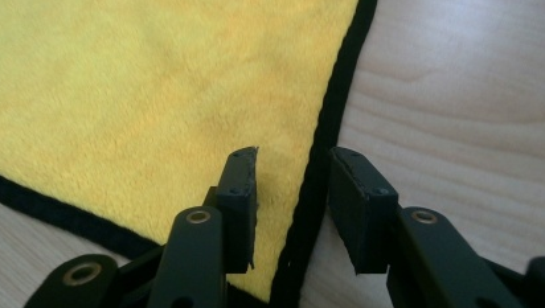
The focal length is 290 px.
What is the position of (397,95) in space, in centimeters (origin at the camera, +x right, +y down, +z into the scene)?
(5.8, -2.7, 13.3)

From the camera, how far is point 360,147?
0.123 m

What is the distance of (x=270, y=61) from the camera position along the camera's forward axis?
14.6cm

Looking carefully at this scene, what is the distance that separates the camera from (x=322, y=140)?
0.125m

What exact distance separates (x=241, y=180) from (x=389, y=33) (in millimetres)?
122

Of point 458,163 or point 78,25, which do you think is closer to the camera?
point 458,163

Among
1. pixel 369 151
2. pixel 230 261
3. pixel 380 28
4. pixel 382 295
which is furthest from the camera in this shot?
pixel 380 28

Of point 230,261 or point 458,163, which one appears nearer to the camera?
point 230,261

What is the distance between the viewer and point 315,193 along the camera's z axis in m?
0.115

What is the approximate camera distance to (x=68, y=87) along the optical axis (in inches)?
5.77

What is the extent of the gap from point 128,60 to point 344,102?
4.51 inches

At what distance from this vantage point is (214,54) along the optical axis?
150 millimetres

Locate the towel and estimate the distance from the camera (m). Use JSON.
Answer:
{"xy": [155, 79], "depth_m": 0.145}

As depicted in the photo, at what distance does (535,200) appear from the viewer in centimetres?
10.9

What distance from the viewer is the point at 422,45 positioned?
0.144 meters

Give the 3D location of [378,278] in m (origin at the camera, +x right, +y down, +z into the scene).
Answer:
(0.037, 0.044, 0.101)

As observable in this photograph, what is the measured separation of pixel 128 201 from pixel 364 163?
0.094 meters

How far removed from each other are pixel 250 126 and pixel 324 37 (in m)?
0.064
